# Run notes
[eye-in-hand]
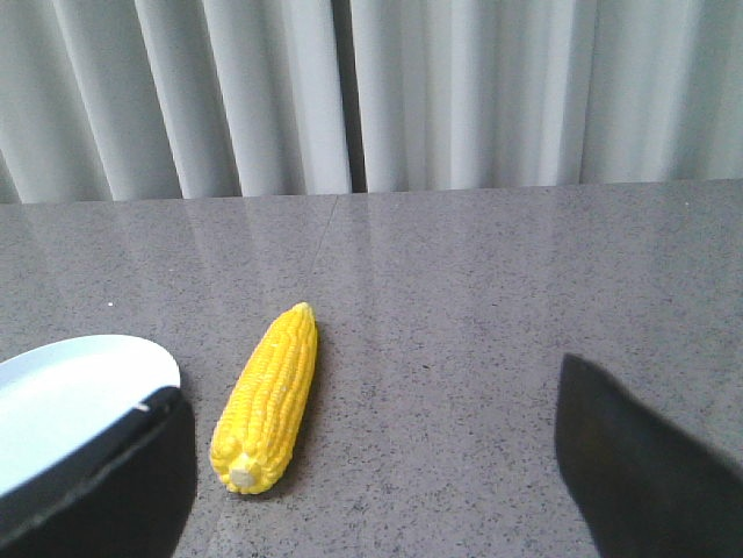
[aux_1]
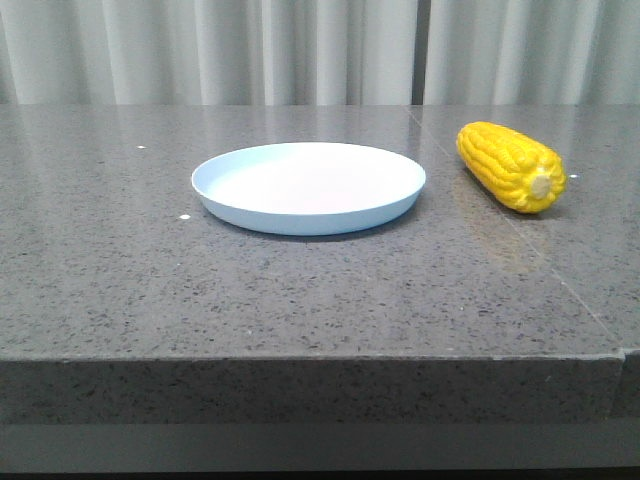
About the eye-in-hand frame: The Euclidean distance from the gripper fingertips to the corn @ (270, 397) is 27 centimetres.
